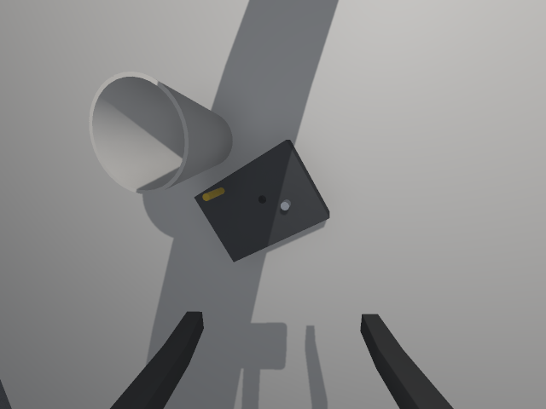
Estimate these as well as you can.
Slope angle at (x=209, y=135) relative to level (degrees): 83
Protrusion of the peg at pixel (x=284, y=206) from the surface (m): 0.01
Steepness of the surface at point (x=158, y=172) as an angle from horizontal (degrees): 83
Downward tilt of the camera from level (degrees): 70
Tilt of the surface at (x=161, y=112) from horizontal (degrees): 83
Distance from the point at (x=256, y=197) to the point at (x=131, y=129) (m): 0.13
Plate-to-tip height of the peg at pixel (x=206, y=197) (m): 0.03
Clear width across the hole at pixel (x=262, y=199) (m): 0.01
